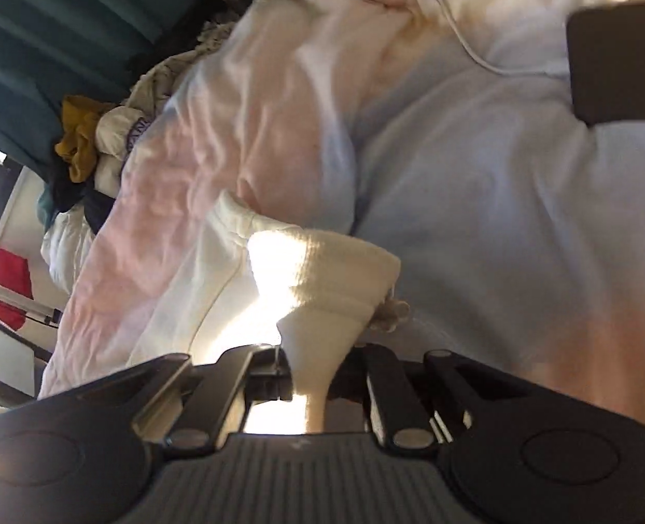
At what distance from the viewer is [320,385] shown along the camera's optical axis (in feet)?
0.322

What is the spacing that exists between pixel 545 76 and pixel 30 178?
5.282ft

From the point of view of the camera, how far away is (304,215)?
266 mm

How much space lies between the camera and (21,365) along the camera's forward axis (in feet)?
2.856

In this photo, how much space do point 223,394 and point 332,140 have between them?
22.1 centimetres

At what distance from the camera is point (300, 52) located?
12.96 inches

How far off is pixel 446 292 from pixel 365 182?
3.76 inches

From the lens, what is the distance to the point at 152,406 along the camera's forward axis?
67mm

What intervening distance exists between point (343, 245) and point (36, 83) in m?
1.453

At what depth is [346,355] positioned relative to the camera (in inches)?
4.07

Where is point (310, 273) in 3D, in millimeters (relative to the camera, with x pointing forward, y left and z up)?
(109, 3, -3)

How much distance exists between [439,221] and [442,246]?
0.050 feet

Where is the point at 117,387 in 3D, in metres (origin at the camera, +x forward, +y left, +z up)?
(0.073, 0.044, -0.028)

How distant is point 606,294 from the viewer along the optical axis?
0.133 metres

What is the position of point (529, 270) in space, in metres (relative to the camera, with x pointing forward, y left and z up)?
(0.162, -0.097, -0.005)

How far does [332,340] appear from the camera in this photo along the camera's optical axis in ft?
0.338

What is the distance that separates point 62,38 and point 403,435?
1.567 meters

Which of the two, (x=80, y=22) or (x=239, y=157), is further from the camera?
(x=80, y=22)

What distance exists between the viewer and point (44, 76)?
989 mm

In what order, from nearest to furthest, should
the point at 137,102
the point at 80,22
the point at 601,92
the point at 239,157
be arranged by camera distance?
the point at 601,92
the point at 239,157
the point at 137,102
the point at 80,22

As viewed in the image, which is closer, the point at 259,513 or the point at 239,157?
the point at 259,513

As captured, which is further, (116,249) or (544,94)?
(116,249)

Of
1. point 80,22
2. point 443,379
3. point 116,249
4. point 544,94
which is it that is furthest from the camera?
point 80,22
